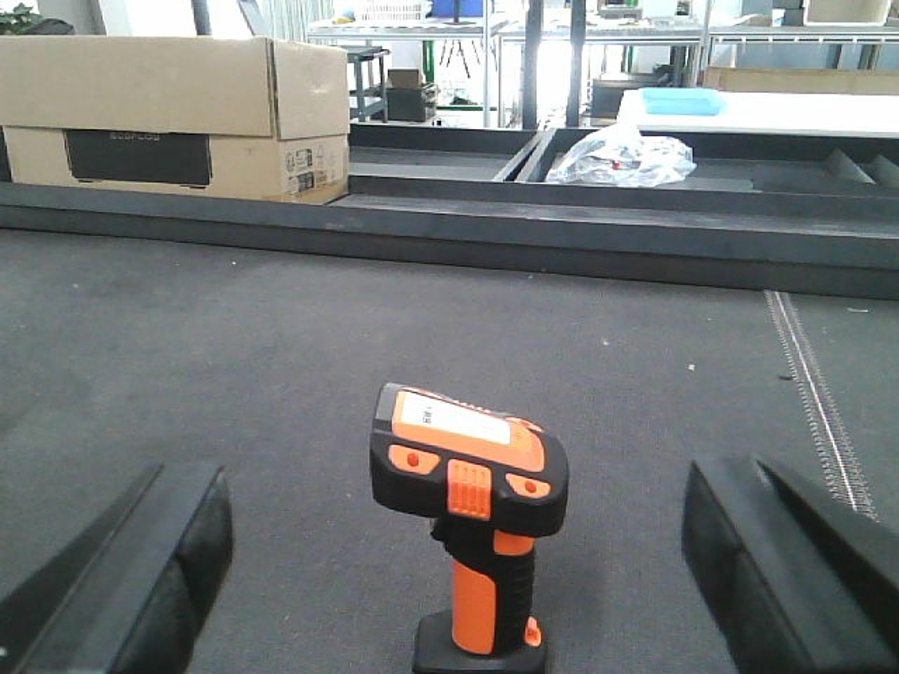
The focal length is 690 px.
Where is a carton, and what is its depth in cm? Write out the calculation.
Position in the image: (169, 100)
Opposite edges: (172, 192), (176, 36)
Span in pixels = √((176 - 172)² + (192 - 36)²) = 156 px
Real span ≈ 22.8 cm
Distance from the camera = focal length · real span / span in pixels = 690 · 22.8 / 156 = 100.8 cm
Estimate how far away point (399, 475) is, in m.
0.32
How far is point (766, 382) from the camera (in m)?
0.69
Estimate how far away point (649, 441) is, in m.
0.62
